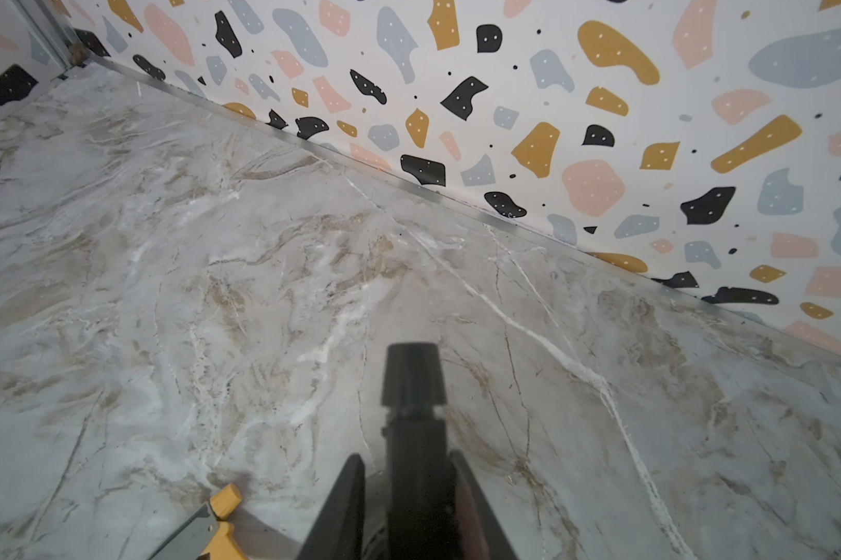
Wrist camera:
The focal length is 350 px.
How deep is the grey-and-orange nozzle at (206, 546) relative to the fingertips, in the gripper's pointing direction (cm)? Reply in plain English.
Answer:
The grey-and-orange nozzle at (206, 546): 5.9 centimeters.
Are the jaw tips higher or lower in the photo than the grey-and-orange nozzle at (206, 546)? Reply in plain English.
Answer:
The jaw tips are higher in the photo.
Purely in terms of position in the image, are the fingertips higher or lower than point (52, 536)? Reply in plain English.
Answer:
In the image, the fingertips appear higher than point (52, 536).
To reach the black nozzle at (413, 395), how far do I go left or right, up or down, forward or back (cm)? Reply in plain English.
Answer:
It's 0.1 centimeters to the right, 3.0 centimeters up and 0.4 centimeters back.
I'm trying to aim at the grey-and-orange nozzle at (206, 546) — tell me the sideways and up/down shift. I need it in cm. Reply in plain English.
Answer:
Adjust 12.4 centimeters to the left and 14.9 centimeters down.
